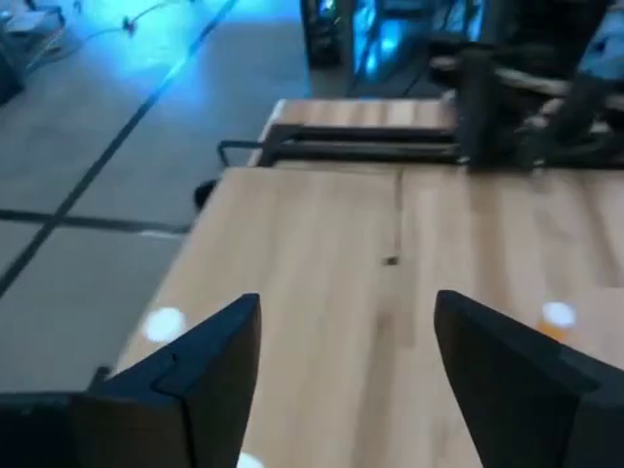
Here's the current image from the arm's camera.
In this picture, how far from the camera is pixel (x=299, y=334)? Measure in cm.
33.8 cm or so.
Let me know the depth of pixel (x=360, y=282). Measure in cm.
About 36.5 cm.
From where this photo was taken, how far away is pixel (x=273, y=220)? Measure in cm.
I'd say 42.5 cm.
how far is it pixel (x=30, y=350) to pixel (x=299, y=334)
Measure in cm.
Estimated: 149.0 cm.
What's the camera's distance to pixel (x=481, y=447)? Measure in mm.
84 mm, roughly.
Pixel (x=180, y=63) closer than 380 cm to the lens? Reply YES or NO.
YES
